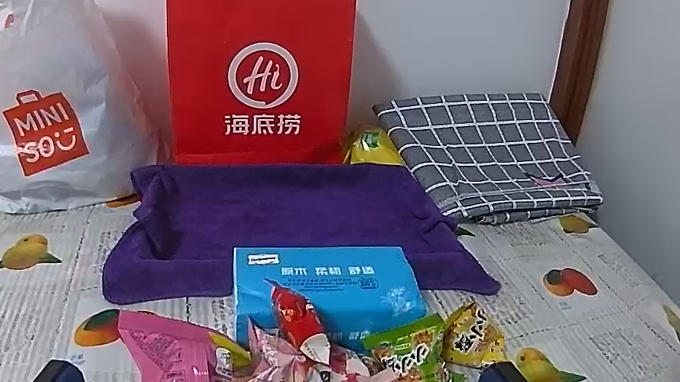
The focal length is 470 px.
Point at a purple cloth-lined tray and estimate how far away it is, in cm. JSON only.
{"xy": [198, 212], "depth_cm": 56.2}
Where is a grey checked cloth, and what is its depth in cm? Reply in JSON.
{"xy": [491, 157], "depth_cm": 65.3}
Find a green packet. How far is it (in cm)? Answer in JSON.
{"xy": [411, 350], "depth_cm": 33.7}
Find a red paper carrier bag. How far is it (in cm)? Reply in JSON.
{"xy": [258, 50], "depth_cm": 52.7}
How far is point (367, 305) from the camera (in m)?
0.36
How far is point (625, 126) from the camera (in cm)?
63.7
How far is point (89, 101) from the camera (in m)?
0.49
